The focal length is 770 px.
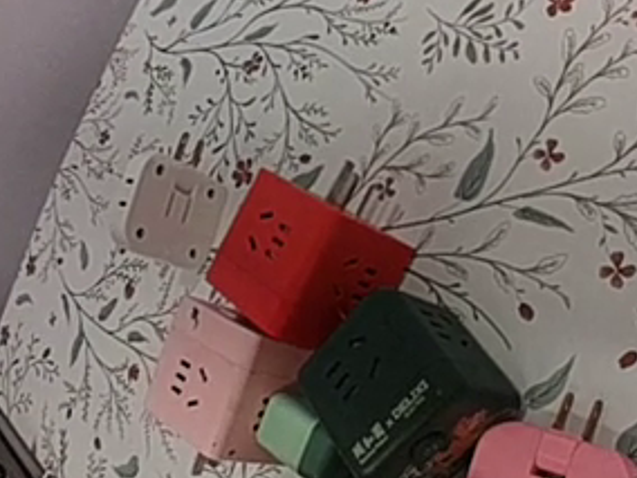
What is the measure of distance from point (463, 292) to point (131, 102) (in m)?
0.338

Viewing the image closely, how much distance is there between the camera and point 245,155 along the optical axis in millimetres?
452

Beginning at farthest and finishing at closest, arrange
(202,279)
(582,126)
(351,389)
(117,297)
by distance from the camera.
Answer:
(117,297) > (202,279) > (582,126) > (351,389)

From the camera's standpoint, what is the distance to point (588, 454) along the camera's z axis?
10.05 inches

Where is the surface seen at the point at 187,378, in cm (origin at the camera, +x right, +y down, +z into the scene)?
(-6.0, 6.2, 33.9)

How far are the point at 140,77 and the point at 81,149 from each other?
0.259 ft

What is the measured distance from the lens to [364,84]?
15.93 inches

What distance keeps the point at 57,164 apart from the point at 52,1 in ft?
0.472

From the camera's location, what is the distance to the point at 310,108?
16.84 inches

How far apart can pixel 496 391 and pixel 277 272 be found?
4.07 inches

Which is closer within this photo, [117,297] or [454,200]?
[454,200]

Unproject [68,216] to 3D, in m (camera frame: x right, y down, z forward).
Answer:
(-0.196, -0.016, 0.579)

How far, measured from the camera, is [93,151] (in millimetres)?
583

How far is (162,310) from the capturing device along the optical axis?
18.29 inches

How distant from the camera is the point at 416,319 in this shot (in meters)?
0.279

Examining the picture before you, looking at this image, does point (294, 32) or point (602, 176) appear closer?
point (602, 176)

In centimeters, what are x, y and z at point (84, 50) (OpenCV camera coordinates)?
(-21.2, -16.3, 64.8)

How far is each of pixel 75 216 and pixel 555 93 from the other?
387 millimetres

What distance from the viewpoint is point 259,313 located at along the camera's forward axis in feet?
1.050

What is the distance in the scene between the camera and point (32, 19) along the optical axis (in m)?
0.609

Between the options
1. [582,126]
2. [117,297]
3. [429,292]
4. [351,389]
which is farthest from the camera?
[117,297]

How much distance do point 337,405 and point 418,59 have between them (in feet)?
0.623

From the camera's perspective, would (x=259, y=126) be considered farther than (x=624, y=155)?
Yes
